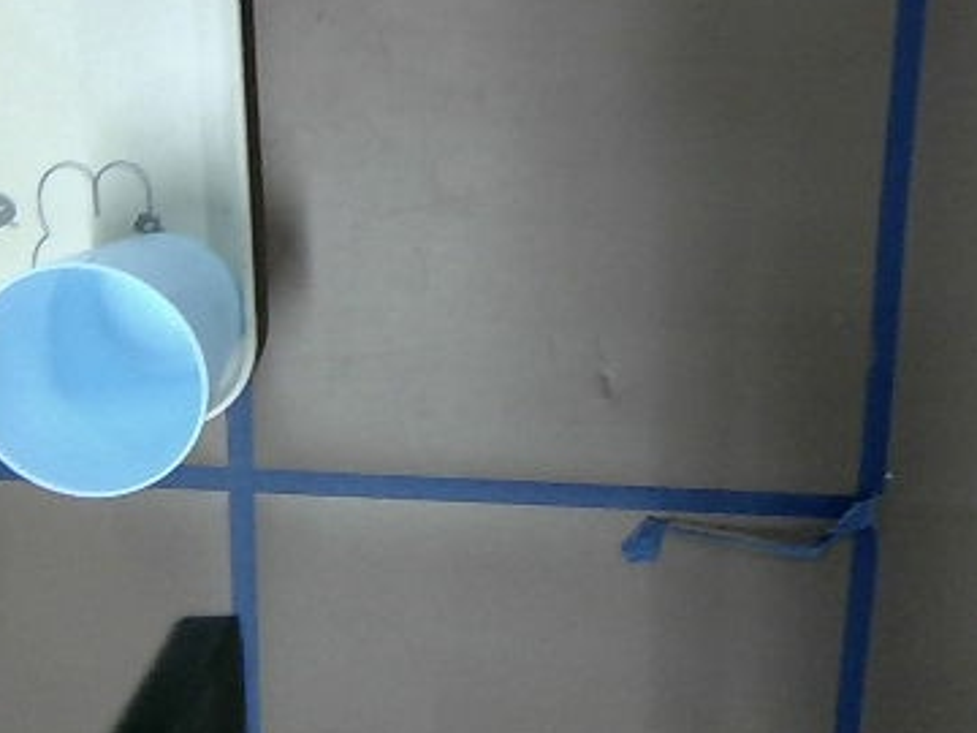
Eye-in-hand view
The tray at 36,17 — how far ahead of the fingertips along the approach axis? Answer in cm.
Ignoring sideways offset, the tray at 36,17 is ahead of the fingertips along the approach axis by 29.1 cm.
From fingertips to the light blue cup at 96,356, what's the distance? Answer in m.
The straight-line distance between the gripper tips and the light blue cup at 96,356 is 0.314 m.
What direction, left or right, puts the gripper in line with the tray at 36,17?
In the photo, the tray at 36,17 is found to the left of the gripper.
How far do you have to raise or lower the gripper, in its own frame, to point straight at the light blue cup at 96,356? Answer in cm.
The up/down offset of the light blue cup at 96,356 from the tool axis, in the end effector's frame, is 2.9 cm down.
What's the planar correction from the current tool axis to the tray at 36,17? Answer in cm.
In the gripper frame, pointing the fingers straight at the tray at 36,17 calls for a shift of 19.0 cm left and 8.7 cm up.
